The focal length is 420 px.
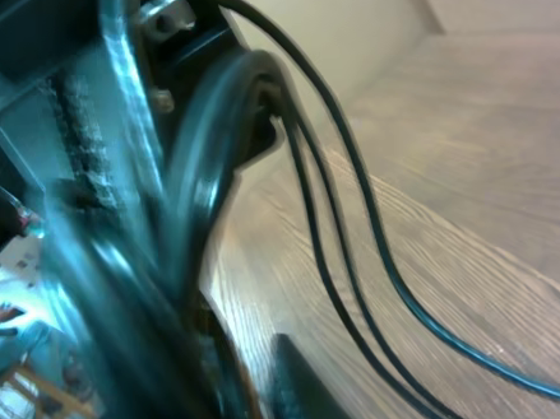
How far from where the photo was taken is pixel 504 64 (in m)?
0.757

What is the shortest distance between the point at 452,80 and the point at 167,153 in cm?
84.6

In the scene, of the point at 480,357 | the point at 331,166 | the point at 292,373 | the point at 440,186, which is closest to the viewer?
the point at 292,373

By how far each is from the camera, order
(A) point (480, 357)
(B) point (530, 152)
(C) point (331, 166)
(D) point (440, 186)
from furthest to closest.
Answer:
(C) point (331, 166) → (D) point (440, 186) → (B) point (530, 152) → (A) point (480, 357)

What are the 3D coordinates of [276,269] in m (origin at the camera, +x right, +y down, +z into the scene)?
(-0.009, 0.104, 0.729)

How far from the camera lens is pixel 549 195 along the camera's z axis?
0.508 m

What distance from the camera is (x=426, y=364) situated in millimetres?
447

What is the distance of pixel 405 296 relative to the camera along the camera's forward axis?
507 mm

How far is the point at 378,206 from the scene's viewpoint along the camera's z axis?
68.0 cm

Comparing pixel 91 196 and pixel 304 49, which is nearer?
pixel 91 196

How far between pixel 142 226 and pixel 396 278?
49.5 centimetres

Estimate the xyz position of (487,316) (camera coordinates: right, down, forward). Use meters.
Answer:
(0.209, 0.109, 0.445)

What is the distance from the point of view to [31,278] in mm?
382

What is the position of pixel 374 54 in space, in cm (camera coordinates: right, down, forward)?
(22.8, -38.1, 103.1)

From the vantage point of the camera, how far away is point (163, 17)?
0.405 feet

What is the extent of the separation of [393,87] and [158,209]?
0.958m

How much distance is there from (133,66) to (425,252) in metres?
0.515

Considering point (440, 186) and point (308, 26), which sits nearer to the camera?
point (440, 186)

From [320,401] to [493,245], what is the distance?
499 mm

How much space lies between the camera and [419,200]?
63.4cm

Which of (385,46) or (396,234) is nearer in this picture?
(396,234)

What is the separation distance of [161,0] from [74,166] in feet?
0.197

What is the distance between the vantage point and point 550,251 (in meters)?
0.458
